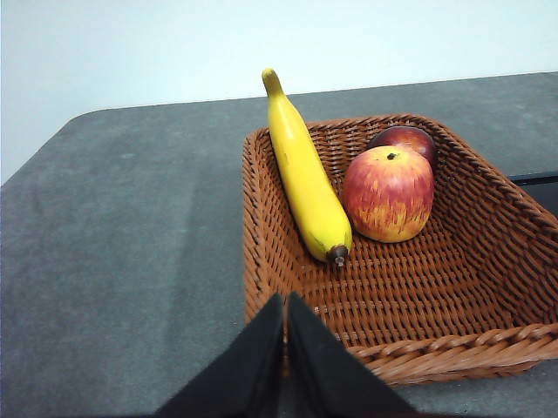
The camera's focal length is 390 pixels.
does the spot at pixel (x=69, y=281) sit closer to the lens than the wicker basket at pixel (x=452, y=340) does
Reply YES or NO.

NO

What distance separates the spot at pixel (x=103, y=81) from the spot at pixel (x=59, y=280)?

45.4 centimeters

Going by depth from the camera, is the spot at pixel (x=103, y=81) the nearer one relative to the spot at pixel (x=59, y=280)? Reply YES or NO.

NO

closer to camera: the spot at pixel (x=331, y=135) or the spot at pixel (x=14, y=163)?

the spot at pixel (x=331, y=135)

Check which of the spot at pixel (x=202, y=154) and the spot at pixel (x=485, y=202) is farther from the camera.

the spot at pixel (x=202, y=154)

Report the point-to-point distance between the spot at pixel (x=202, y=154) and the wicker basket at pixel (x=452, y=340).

40.4 centimeters

